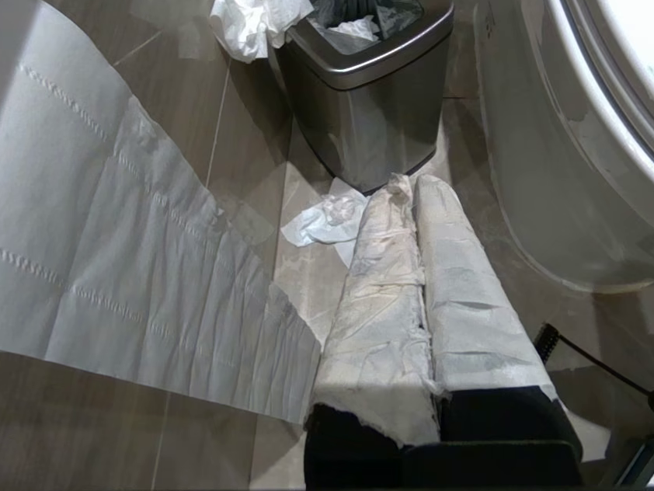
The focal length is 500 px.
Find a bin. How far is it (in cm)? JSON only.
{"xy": [363, 85], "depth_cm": 53.5}
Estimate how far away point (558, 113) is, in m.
0.400
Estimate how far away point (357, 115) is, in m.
0.588
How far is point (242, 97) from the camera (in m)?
0.598
